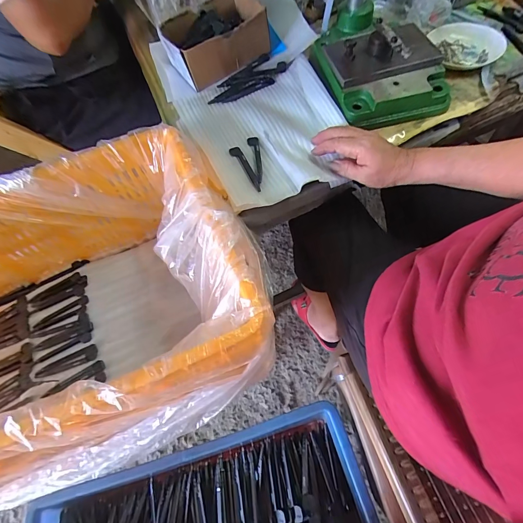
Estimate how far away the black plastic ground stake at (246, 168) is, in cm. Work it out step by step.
Endpoints: (229, 148), (260, 190)
Actual size ≈ 7.6 cm
Apparent size = √((260 - 229)² + (190 - 148)²) = 52 px
Focal length ≈ 330 px
Distance from the camera = focal length · actual size / apparent size = 330 · 7.6 / 52 = 48.2 cm
